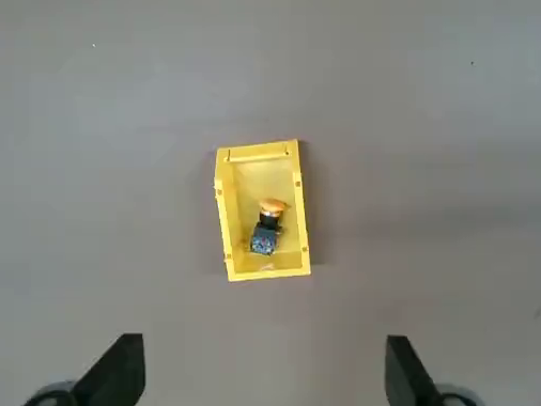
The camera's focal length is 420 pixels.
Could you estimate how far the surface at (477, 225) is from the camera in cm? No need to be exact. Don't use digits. sixty centimetres
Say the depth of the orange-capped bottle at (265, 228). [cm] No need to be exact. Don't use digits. fifty-nine centimetres
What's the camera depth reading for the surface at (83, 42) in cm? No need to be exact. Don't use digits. sixty centimetres
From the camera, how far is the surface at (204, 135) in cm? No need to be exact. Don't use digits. sixty-one centimetres
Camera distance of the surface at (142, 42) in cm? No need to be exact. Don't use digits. sixty centimetres
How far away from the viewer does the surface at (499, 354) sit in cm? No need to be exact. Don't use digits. sixty-four centimetres
